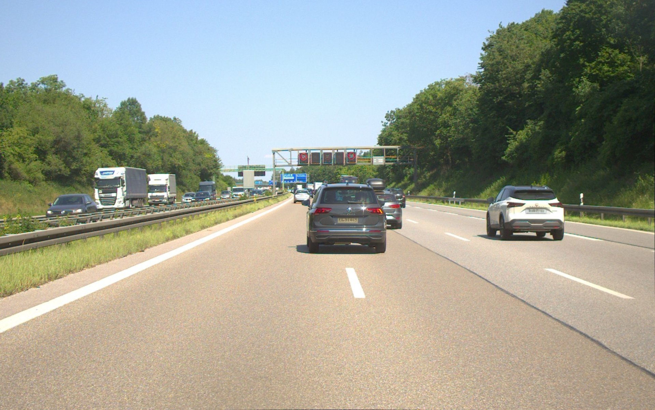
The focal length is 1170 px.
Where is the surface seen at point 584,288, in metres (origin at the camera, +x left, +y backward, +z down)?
(-3.98, -17.94, 1.33)

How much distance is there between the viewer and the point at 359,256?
25.6 m

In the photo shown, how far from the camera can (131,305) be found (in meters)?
14.8

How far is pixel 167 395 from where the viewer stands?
8.49 m

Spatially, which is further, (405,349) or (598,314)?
(598,314)

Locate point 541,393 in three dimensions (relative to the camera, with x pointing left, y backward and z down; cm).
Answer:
(-160, -863, 141)

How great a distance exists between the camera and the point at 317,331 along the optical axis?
12368 mm

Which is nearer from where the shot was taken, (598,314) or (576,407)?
(576,407)

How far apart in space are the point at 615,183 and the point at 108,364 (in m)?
63.8

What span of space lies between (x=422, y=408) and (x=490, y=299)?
8175mm

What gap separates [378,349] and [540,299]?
5561mm

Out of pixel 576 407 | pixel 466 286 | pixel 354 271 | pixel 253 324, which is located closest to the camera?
pixel 576 407

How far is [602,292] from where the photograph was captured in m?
17.2

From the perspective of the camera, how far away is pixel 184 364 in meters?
10.1

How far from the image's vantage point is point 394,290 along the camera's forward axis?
17.3 m

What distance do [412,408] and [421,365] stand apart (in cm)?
202

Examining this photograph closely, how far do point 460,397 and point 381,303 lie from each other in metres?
6.82

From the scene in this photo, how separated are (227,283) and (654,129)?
56.4 meters

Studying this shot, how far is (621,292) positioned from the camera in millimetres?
17188

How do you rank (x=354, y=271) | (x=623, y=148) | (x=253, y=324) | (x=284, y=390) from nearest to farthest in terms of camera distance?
(x=284, y=390) → (x=253, y=324) → (x=354, y=271) → (x=623, y=148)

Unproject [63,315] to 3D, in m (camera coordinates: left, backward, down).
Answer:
(3.06, -13.64, 1.33)

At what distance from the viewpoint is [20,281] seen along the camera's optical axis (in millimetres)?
16104
